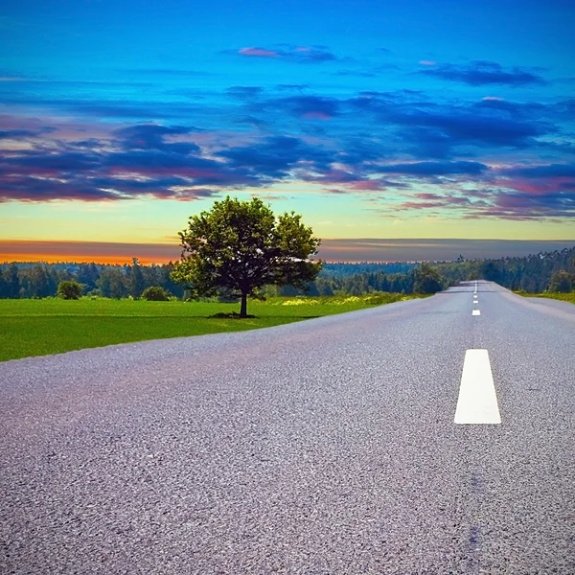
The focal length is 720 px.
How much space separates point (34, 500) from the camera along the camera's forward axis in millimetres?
3818

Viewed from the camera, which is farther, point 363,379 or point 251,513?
point 363,379

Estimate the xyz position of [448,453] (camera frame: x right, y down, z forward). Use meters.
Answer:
(1.08, 1.11, 4.83)

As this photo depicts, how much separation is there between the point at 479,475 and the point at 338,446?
1090 mm

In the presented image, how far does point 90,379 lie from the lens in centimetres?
878

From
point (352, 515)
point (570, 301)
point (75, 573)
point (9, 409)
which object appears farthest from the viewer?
point (570, 301)

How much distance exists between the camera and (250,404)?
670cm

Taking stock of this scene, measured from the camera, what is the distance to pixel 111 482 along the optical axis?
417 cm

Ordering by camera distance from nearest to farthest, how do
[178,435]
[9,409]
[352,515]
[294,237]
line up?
[352,515], [178,435], [9,409], [294,237]

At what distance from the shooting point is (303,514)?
3572mm

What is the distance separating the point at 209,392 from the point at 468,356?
4892 mm

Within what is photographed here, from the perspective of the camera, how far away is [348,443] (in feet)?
16.8

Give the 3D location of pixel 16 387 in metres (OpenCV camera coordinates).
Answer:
(-3.09, 1.14, 8.25)

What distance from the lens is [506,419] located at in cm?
604

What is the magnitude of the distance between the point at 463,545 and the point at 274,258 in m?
28.8

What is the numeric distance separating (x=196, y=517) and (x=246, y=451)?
4.42 feet

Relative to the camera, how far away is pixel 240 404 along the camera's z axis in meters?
6.70

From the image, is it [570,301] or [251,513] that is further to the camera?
[570,301]

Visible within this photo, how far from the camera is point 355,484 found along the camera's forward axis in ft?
13.4

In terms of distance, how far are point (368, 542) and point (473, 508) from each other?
2.47ft

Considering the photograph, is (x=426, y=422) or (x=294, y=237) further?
(x=294, y=237)

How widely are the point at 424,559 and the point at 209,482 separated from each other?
1511 millimetres

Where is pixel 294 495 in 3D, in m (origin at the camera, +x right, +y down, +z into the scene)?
(0.04, 1.12, 3.87)
